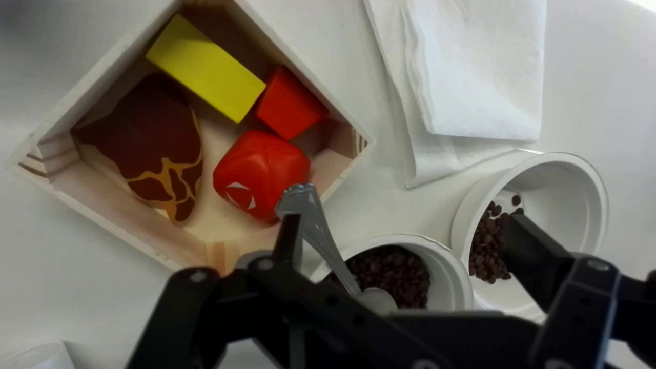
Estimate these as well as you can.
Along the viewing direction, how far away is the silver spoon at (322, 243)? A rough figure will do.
It's about 215 millimeters away.
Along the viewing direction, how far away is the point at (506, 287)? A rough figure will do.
About 359 millimeters.
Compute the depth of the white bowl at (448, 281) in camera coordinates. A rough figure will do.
It's roughly 299 millimeters from the lens.
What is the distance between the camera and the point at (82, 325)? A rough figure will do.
254 millimeters from the camera.
